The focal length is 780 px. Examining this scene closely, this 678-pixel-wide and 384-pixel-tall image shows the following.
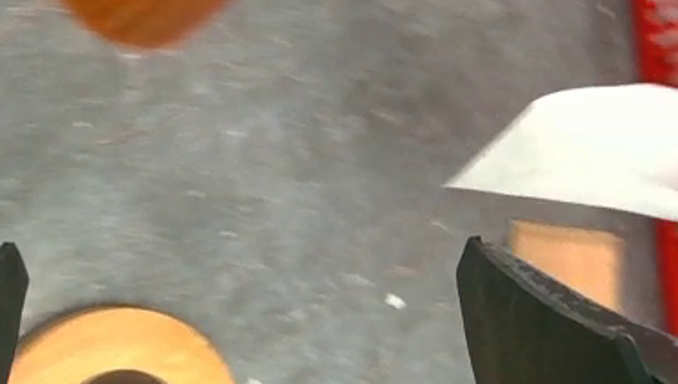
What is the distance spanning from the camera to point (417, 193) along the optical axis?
0.452 metres

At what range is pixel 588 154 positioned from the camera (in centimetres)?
26.1

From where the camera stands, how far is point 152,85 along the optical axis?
0.350 meters

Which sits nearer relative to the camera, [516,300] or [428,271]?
[516,300]

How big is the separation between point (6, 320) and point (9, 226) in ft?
0.629

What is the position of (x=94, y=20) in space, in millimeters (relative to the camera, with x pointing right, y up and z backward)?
(-106, 74, -324)

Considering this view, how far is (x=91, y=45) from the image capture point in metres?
0.331

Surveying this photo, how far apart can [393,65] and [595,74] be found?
192 millimetres

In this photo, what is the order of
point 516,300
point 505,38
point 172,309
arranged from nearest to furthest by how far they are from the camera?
point 516,300
point 172,309
point 505,38

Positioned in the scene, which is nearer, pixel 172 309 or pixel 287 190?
pixel 172 309

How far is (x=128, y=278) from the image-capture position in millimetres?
338

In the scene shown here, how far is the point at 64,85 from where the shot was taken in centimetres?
32.3

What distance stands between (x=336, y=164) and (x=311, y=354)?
9.9 centimetres

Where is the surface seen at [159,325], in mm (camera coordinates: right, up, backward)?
(-78, -58, -333)

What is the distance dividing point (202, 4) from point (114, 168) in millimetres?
87

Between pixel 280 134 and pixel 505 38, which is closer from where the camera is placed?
pixel 280 134

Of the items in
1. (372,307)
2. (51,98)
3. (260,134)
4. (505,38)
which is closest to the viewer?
(51,98)

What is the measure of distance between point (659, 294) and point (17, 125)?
476 mm

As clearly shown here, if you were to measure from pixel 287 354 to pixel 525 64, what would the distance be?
0.835 feet

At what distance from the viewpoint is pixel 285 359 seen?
390mm

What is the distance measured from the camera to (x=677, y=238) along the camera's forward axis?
0.584 meters

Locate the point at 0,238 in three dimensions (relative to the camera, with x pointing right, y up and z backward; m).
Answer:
(-0.137, -0.019, -0.303)

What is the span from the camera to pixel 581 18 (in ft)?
1.839
